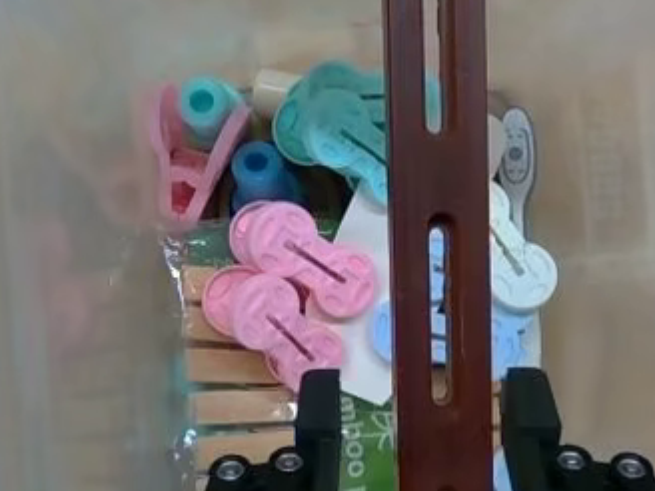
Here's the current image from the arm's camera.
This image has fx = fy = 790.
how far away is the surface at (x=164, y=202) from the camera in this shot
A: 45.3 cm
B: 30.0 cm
B
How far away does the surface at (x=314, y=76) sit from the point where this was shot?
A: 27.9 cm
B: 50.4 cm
A
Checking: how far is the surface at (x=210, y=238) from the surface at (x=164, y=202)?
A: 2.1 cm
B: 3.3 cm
A
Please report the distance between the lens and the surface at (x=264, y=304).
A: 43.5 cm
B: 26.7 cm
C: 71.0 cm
B
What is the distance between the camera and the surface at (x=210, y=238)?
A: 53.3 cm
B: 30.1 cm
B
